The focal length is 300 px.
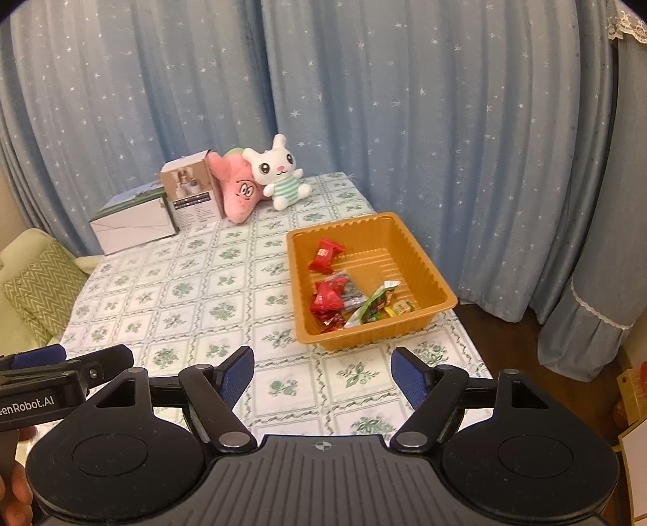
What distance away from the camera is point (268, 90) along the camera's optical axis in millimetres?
788

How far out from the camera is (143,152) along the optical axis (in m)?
0.936

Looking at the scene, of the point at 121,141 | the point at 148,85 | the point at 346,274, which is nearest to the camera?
the point at 346,274

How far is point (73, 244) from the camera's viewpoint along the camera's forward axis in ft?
4.073

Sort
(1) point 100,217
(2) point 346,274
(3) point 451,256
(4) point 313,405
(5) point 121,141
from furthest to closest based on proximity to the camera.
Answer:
1. (3) point 451,256
2. (5) point 121,141
3. (1) point 100,217
4. (2) point 346,274
5. (4) point 313,405

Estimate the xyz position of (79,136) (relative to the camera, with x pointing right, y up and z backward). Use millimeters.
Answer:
(-1052, 626, -883)

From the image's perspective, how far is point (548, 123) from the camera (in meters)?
0.710

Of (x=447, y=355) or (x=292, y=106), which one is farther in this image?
(x=292, y=106)

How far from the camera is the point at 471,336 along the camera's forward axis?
1264 millimetres

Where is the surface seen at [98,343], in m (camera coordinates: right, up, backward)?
(-0.460, -0.129, -0.491)

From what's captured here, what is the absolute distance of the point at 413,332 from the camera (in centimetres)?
42.7

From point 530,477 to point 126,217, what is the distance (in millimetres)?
922

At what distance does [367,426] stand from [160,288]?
1.690 feet

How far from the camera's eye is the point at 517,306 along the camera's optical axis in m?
1.190

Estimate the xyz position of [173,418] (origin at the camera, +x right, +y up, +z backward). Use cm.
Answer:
(-19.6, -18.2, -33.5)

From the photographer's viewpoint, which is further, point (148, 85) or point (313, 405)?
point (148, 85)

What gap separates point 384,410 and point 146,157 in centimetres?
115.4

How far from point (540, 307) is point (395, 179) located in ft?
3.132

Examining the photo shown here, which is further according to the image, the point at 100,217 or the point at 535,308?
the point at 535,308

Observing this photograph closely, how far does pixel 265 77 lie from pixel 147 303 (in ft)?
2.370

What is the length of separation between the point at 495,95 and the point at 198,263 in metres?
1.026

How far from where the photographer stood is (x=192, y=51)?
2.372 feet

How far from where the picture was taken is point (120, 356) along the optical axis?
0.153m
